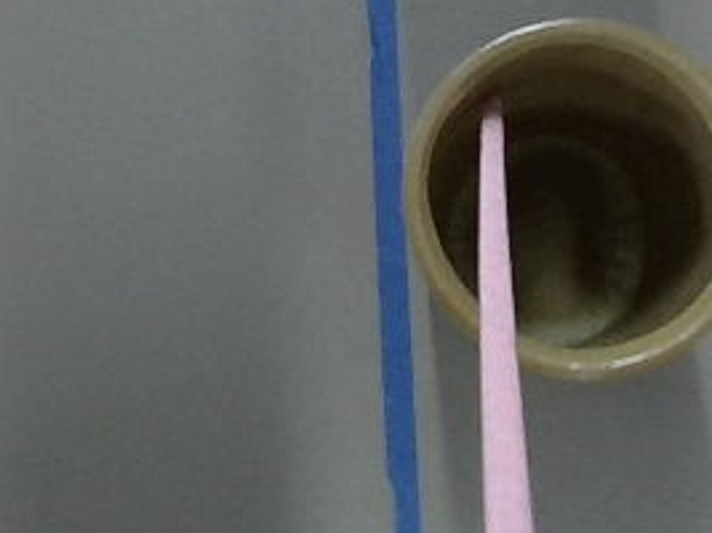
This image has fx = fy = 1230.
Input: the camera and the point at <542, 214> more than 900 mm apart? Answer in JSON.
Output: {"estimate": false}
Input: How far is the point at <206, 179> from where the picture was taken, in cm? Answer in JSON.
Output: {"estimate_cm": 41.2}
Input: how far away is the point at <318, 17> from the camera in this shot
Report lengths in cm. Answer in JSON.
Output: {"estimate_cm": 41.2}
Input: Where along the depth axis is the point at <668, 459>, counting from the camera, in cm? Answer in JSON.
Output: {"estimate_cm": 39.5}
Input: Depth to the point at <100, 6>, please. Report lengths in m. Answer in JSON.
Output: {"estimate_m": 0.418}
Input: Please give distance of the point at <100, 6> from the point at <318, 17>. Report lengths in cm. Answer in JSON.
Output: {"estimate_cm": 7.5}
